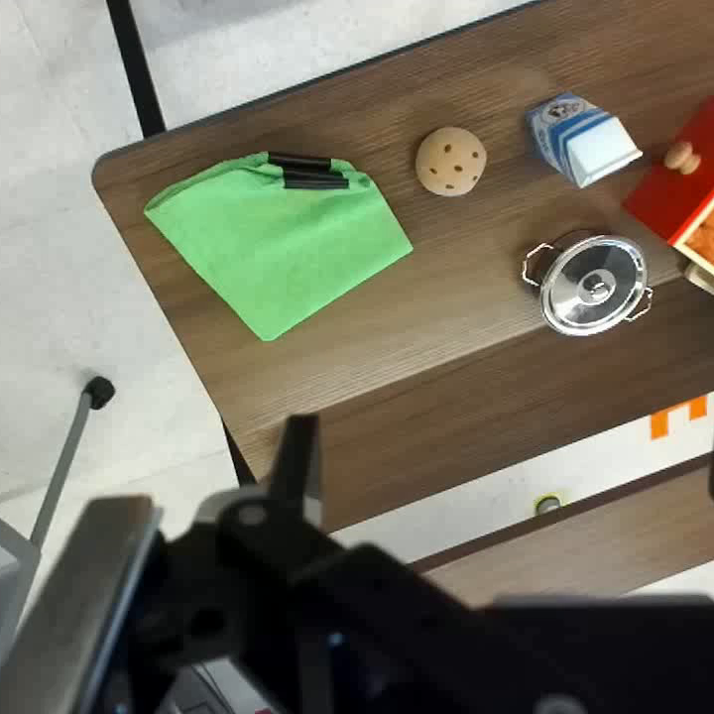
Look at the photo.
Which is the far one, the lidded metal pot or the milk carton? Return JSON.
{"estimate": "lidded metal pot"}
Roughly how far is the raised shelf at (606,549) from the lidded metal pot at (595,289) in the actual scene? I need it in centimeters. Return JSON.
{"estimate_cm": 35.4}
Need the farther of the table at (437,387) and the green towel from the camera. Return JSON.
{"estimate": "table"}
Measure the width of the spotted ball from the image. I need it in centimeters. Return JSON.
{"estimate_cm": 5.1}
